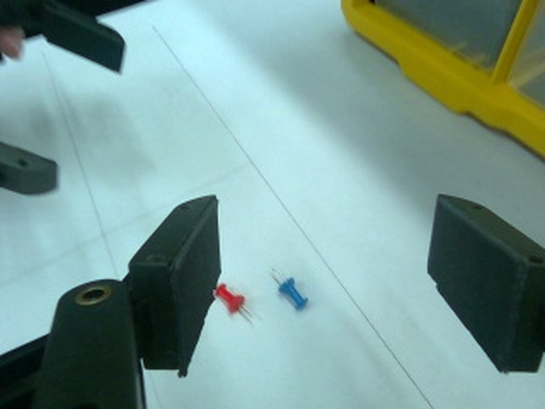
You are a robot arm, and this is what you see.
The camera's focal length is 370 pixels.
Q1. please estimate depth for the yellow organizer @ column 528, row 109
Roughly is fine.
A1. roughly 189 mm

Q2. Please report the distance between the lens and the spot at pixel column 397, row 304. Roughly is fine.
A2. roughly 167 mm

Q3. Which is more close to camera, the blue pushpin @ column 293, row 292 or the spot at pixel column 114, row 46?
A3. the blue pushpin @ column 293, row 292

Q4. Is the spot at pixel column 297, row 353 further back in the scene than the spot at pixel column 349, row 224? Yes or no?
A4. no

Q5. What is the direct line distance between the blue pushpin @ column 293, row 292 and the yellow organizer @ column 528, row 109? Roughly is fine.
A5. roughly 157 mm

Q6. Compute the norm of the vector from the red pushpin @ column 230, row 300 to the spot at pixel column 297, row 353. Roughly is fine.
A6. roughly 38 mm

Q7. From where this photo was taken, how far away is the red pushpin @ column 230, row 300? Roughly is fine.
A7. roughly 172 mm

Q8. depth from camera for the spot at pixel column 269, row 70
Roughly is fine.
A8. roughly 279 mm

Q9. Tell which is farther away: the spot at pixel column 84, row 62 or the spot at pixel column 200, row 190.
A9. the spot at pixel column 84, row 62

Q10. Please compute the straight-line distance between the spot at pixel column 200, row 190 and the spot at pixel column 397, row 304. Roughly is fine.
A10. roughly 125 mm

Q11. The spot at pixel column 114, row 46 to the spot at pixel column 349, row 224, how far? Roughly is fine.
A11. roughly 164 mm

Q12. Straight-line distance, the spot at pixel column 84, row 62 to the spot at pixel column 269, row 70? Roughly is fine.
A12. roughly 157 mm

